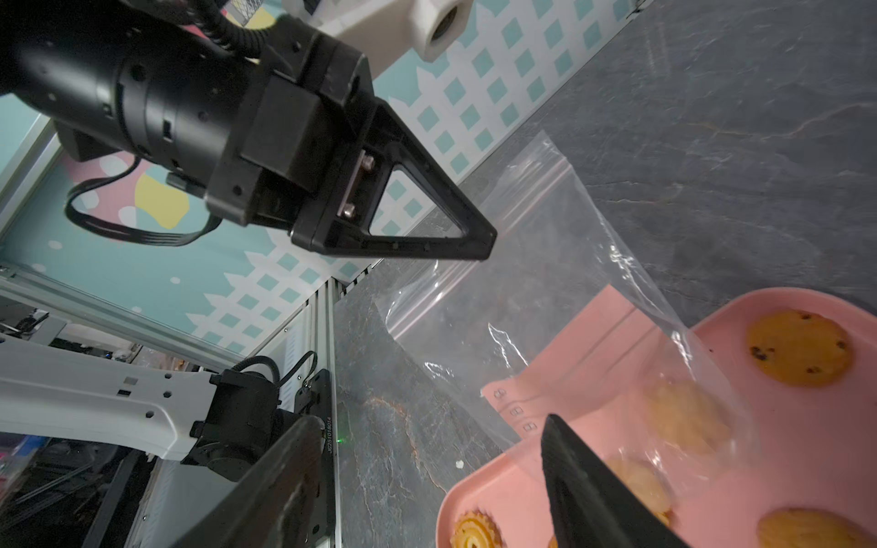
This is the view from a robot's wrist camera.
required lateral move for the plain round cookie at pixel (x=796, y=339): right
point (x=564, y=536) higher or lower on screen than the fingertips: lower
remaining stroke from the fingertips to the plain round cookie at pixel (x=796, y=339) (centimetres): 8.3
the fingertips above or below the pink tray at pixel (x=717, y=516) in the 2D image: above
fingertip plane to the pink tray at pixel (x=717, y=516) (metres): 0.033
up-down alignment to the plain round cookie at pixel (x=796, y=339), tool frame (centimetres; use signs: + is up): -3.0
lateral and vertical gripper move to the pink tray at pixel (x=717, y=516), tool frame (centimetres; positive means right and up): 15.7, -10.4
